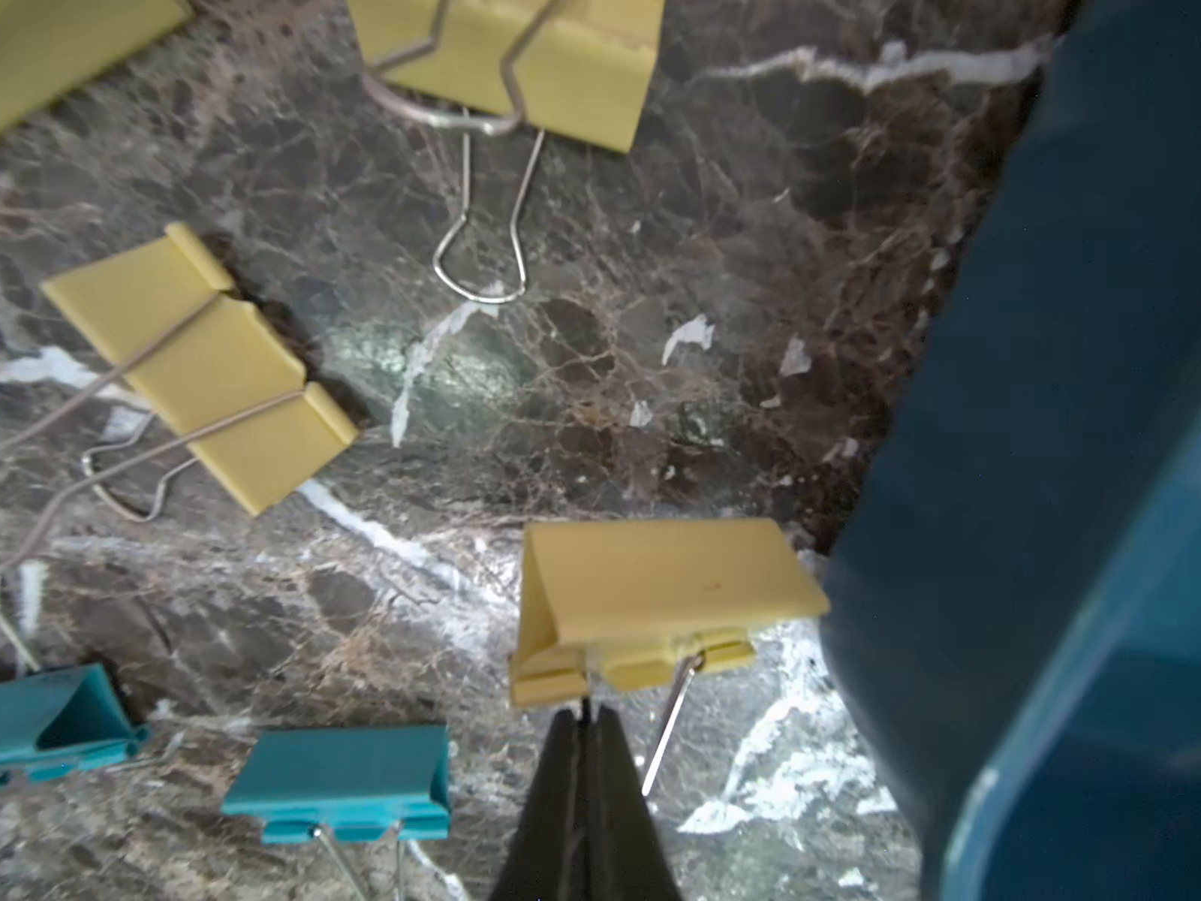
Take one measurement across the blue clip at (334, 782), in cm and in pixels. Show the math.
Actual size ≈ 2.9 cm
Edges: (333, 729), (337, 840)
Apparent size = √((337 - 333)² + (840 - 729)²) = 111 px
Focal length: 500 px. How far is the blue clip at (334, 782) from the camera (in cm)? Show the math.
Depth = focal length · actual size / apparent size = 500 · 2.9 / 111 = 13.1 cm
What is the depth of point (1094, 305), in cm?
6.7
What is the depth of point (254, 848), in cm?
15.0
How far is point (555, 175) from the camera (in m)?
0.101
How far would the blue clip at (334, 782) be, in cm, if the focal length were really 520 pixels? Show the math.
Depth = focal length · actual size / apparent size = 520 · 2.9 / 111 = 13.6 cm
